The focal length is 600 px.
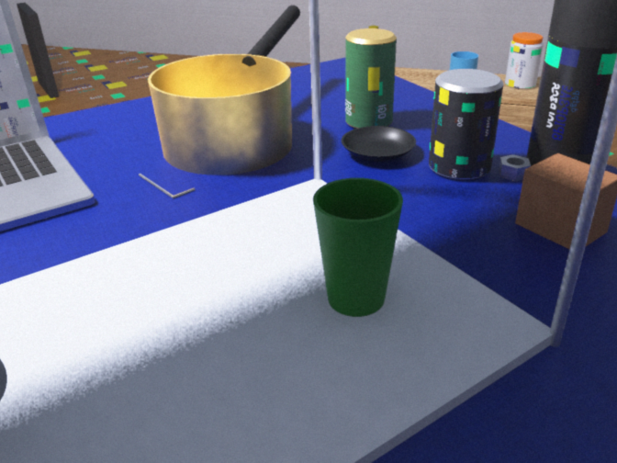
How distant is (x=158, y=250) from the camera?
563 mm

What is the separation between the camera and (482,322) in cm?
46.2

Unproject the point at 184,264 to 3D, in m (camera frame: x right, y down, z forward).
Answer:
(-0.111, 0.029, 0.543)

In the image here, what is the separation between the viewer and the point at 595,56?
58.8 centimetres

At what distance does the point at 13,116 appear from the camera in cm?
76.8

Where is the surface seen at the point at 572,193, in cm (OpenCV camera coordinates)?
(24.1, -3.5, 53.7)

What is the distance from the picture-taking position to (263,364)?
434 millimetres

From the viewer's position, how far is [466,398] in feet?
1.35

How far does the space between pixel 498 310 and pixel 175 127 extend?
41.8 centimetres

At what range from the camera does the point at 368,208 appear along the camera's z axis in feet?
1.56

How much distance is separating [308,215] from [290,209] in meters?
0.02

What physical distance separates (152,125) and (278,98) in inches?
9.25

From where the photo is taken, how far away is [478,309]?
18.74 inches

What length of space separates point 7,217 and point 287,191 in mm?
284

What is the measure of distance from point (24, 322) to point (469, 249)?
0.39m

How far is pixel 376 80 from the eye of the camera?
773 millimetres

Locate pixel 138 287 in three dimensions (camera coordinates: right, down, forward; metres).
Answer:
(-0.144, 0.047, 0.517)
